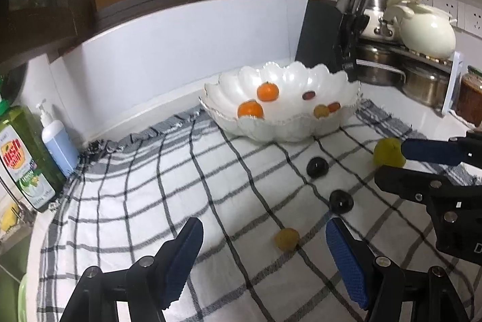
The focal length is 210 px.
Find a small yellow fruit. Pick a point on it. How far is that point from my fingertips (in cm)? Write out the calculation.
Where the fingertips would meet: pixel (263, 220), depth ~ 13.1 cm
Small yellow fruit: pixel (287, 239), depth ~ 18.2 cm
Ahead = object depth - fingertip depth = 18.2 - 13.1 = 5.1 cm
Right of the fingertips ~ 2.1 cm
Down from the fingertips ~ 3.3 cm
Total distance = sqrt(ahead**2 + right**2 + down**2) = sqrt(5.1**2 + 2.1**2 + 3.3**2) = 6.4 cm
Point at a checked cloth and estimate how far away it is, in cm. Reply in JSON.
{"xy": [138, 193], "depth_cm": 26.6}
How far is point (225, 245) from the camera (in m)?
0.198
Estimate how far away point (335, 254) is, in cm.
9.8
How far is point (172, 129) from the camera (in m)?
0.390
